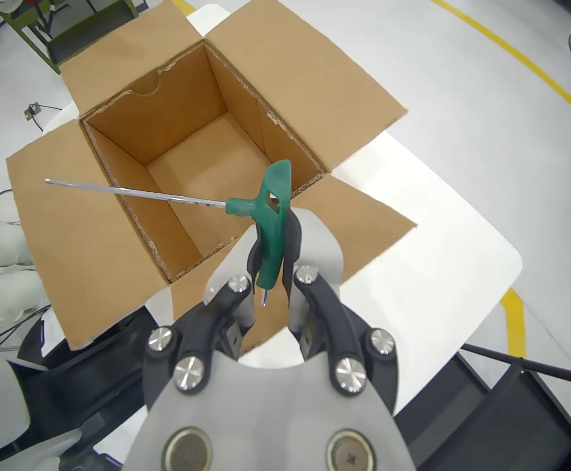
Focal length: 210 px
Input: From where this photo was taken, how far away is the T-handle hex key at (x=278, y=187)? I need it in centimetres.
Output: I'd say 12.4 centimetres.
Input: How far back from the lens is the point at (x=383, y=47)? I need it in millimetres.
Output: I'd estimate 1229 millimetres.
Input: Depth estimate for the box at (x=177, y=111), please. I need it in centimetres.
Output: The camera is 39.2 centimetres from the box at (x=177, y=111).
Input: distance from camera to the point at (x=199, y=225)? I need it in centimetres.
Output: It's roughly 41.4 centimetres from the lens.
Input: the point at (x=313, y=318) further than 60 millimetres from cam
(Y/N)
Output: Y
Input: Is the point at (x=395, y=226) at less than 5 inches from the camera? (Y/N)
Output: N
